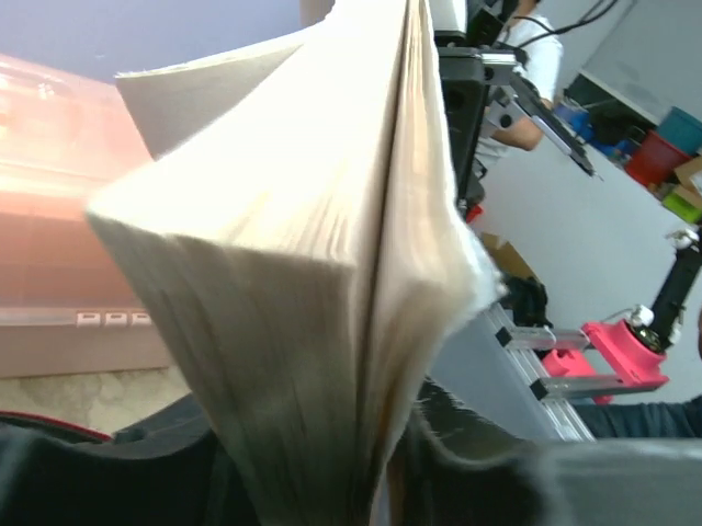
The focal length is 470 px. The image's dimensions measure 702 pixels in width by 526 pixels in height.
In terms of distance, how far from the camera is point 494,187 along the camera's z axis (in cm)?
285.6

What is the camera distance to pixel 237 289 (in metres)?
0.07

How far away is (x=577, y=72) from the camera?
107.49 inches

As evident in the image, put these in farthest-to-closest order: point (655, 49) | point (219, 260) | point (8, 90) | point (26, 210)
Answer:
point (655, 49), point (8, 90), point (26, 210), point (219, 260)

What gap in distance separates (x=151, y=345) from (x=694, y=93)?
2.75 m

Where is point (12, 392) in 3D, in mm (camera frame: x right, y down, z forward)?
(-295, 113, 412)

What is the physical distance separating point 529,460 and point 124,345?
453 mm

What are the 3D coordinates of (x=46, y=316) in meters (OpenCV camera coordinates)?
(-0.230, 0.040, 0.358)

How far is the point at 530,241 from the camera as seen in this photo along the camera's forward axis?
2.65 m

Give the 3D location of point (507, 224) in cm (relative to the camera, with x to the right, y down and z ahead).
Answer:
(92.2, -22.9, 277.7)

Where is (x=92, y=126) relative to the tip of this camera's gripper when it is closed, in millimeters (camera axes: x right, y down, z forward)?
(-204, -136, 236)

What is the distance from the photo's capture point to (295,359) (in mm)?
70

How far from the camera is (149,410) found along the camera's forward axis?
0.46 metres

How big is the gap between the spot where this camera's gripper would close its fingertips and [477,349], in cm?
75.9

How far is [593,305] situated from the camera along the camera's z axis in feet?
7.74

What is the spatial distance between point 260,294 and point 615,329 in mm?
1167

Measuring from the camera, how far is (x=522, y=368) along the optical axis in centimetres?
88.7

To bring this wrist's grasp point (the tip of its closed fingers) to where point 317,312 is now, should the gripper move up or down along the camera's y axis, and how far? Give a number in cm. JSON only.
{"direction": "up", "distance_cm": 1.8}

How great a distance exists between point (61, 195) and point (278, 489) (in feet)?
1.03

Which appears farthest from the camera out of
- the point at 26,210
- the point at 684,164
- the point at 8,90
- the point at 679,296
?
the point at 684,164

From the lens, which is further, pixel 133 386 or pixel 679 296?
pixel 679 296

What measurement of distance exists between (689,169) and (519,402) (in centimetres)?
192.7

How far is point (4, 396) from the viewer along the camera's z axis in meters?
0.41

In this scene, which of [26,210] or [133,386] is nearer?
[26,210]

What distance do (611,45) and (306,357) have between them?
10.367ft

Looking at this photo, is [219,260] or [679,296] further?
[679,296]

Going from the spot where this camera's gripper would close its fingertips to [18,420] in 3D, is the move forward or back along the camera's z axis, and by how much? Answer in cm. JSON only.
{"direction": "forward", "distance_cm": 16.3}
